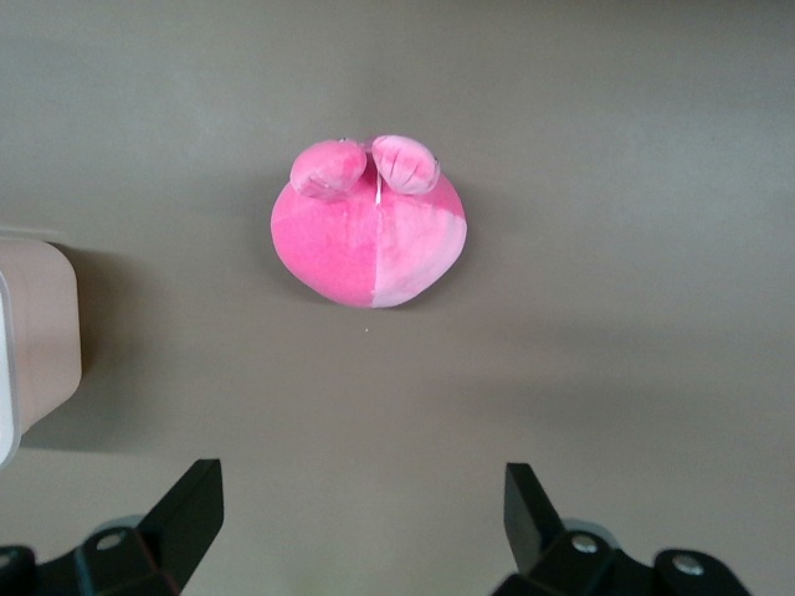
Before approaching the toy at <368, 222>, the arm must first move 1.4 centimeters to the left and 9.6 centimeters up.
